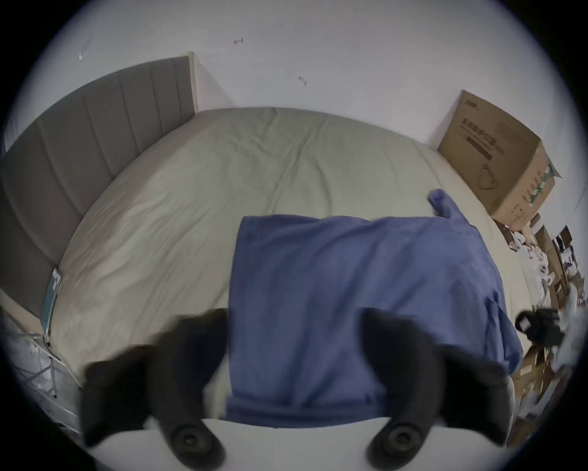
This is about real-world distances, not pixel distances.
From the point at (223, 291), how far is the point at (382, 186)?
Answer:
about 0.389 m
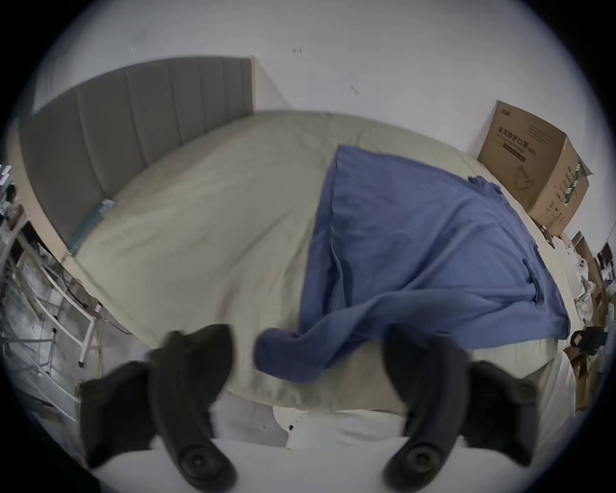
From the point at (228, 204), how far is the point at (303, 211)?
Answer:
about 0.100 m
